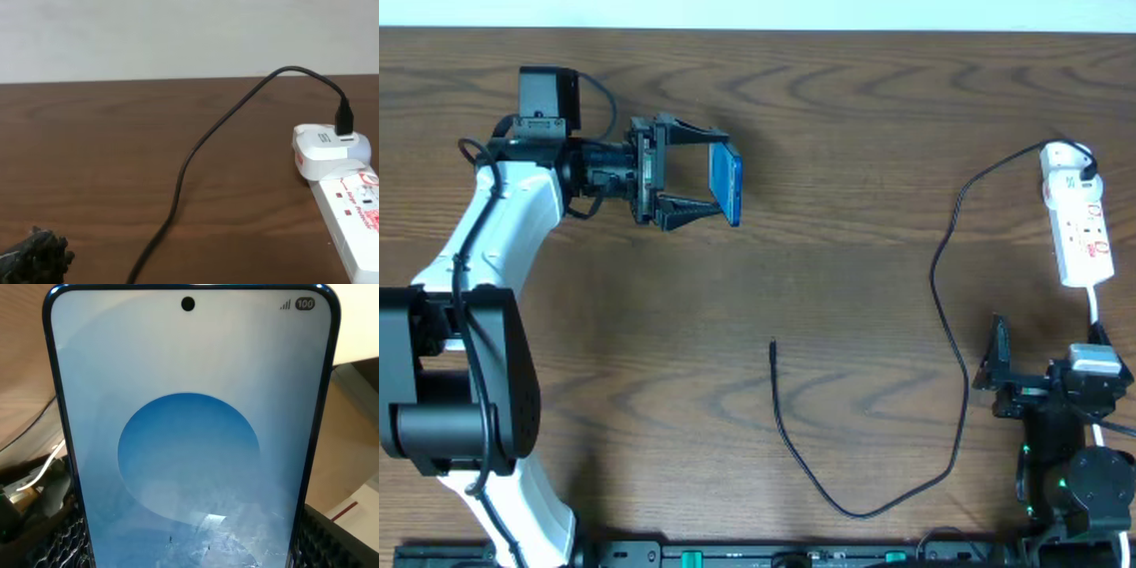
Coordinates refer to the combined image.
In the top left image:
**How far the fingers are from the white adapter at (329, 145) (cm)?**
roughly 26.7 cm

